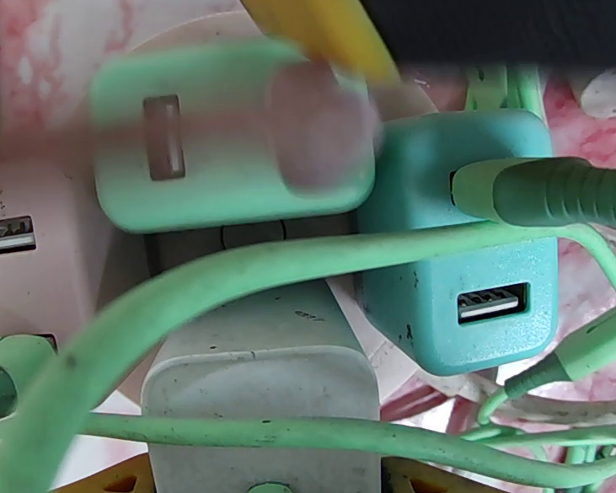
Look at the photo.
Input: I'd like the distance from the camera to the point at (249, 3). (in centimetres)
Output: 7.2
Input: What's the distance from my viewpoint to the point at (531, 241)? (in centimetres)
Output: 8.0
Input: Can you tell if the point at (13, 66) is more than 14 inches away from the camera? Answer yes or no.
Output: No.
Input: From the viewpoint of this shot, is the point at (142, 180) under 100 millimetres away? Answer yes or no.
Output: Yes.
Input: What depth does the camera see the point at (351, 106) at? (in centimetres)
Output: 7.6
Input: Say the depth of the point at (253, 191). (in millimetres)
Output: 78
